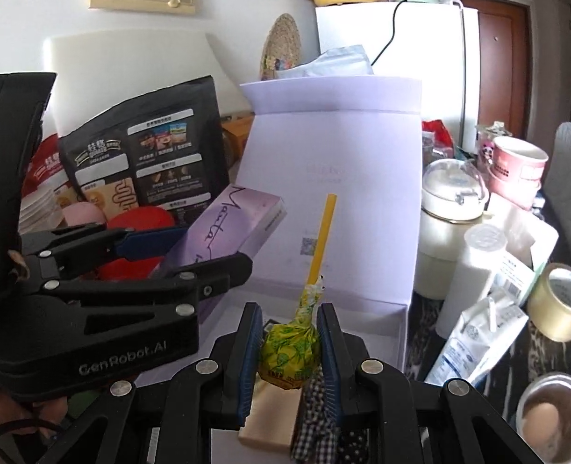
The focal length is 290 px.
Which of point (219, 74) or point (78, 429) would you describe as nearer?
point (78, 429)

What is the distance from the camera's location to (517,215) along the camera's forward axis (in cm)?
28.0

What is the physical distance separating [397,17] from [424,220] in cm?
71.8

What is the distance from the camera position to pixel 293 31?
0.537 meters

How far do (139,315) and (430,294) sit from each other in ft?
1.081

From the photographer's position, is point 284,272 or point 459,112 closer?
point 284,272

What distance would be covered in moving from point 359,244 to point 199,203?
193mm

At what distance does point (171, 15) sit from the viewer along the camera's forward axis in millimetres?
417

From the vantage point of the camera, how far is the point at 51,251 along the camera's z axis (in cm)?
11.5

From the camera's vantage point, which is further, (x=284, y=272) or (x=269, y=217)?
(x=284, y=272)

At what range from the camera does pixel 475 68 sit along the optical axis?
607 millimetres

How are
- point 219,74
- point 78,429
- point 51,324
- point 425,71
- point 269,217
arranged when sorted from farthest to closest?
point 425,71 → point 219,74 → point 269,217 → point 51,324 → point 78,429

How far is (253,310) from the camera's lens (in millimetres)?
107

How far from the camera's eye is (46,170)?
29.4cm

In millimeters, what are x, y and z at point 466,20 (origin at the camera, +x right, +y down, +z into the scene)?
(515, -608, 532)

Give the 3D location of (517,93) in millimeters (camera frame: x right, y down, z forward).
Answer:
(2794, -1689, 2325)

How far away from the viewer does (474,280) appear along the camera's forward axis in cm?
22.3

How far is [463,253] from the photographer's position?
0.738 feet

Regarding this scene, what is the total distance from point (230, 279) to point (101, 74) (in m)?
0.426

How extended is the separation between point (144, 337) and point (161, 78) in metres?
0.500

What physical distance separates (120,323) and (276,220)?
0.373 feet

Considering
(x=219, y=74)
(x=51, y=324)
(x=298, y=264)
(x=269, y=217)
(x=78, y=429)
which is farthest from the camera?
(x=219, y=74)

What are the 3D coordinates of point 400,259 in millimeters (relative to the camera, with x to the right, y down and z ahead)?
(115, 27, 270)
